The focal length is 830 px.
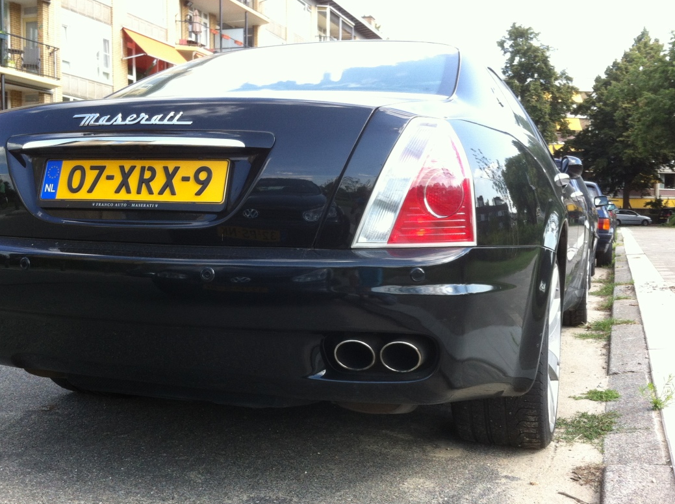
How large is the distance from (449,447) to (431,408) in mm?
509

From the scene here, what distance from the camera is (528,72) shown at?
190 feet

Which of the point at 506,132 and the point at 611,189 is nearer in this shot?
the point at 506,132

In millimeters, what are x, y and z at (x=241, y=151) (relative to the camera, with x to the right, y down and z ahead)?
(-255, -267, 2212)

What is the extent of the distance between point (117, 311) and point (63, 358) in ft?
0.96

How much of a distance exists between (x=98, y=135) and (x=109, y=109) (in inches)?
4.3

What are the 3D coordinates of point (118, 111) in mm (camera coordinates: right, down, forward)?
(-627, -403, 2367)

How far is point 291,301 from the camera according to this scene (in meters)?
2.09

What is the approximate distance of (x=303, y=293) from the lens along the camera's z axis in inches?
81.8

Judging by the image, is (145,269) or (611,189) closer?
(145,269)

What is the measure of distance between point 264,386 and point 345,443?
0.82m

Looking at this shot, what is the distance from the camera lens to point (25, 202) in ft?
7.95

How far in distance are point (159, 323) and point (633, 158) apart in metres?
58.2

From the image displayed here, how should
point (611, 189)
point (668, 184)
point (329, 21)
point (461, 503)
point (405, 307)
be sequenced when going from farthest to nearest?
point (668, 184) → point (611, 189) → point (329, 21) → point (461, 503) → point (405, 307)

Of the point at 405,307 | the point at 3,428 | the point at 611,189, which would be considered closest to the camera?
the point at 405,307

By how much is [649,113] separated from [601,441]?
133ft

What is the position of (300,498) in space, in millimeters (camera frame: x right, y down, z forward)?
(-110, 734, 2454)

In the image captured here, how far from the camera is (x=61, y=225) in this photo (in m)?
2.35

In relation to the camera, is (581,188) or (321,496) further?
(581,188)

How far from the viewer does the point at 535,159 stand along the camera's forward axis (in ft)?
9.47

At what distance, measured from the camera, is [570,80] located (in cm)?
5780

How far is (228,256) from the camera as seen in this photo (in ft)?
7.06

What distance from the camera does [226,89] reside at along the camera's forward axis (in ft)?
9.19
